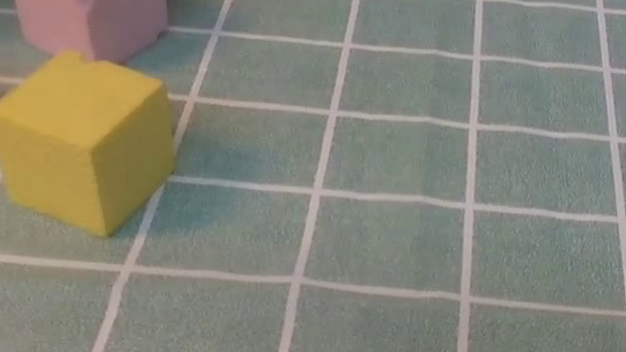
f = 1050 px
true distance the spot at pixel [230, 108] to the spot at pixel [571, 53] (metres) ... 0.13
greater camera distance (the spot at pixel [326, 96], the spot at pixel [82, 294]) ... spot at pixel [326, 96]
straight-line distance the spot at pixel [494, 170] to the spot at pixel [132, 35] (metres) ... 0.13
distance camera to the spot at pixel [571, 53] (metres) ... 0.38
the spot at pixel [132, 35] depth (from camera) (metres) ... 0.37
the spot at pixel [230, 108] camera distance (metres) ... 0.35
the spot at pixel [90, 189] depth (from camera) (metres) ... 0.30
